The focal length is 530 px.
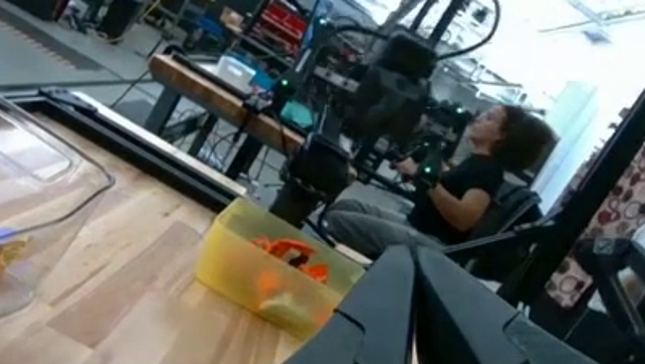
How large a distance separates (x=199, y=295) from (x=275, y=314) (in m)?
0.081

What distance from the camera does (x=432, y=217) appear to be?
2.271m

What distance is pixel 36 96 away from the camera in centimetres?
75.3

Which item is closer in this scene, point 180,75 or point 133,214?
point 133,214

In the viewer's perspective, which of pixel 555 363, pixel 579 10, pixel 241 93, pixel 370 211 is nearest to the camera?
pixel 555 363

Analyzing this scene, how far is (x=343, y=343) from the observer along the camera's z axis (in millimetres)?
66

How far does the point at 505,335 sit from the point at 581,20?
5344 millimetres

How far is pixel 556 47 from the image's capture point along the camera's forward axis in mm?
4709

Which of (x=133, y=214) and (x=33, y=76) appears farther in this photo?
(x=33, y=76)

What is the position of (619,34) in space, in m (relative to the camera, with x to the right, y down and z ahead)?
(2.639, -1.308, 4.410)

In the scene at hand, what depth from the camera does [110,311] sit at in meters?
0.443

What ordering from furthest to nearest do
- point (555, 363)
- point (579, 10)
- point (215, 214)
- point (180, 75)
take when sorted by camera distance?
point (579, 10) > point (180, 75) > point (215, 214) > point (555, 363)

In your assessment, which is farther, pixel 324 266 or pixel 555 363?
pixel 324 266

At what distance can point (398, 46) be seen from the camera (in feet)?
1.891

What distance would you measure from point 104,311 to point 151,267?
10.1 centimetres

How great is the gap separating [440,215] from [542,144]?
572 mm

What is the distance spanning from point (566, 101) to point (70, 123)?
15.464 feet

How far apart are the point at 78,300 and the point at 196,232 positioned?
24.1 centimetres

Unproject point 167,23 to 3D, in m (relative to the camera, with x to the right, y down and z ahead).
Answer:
(-1.532, -1.579, 5.358)

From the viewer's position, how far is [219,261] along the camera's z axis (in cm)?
55.5

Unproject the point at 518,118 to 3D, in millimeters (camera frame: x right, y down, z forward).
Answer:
(870, -280, 2258)

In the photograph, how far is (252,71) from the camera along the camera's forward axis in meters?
2.291

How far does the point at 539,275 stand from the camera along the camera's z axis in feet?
2.505
